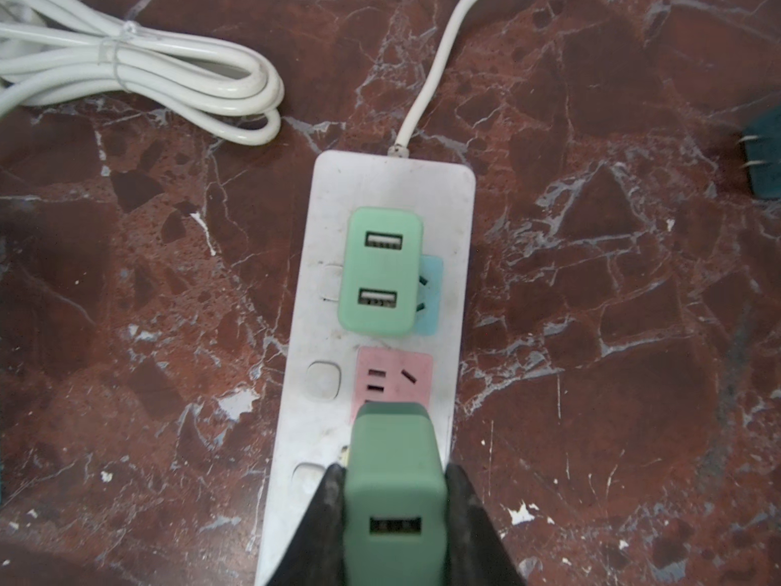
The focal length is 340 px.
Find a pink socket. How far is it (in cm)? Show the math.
Pixel: (393, 382)
Endpoints: (355, 384), (430, 393)
Span in pixels = sqrt((430 - 355)**2 + (393 - 384)**2) = 76 px
True span ~ 3.4 cm
Depth = focal length * true span / span in pixels = 340 * 3.4 / 76 = 15.2 cm
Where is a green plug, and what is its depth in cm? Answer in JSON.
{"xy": [393, 484], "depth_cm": 8.2}
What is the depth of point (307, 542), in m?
0.067
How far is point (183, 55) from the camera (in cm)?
18.4
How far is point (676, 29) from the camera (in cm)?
20.0
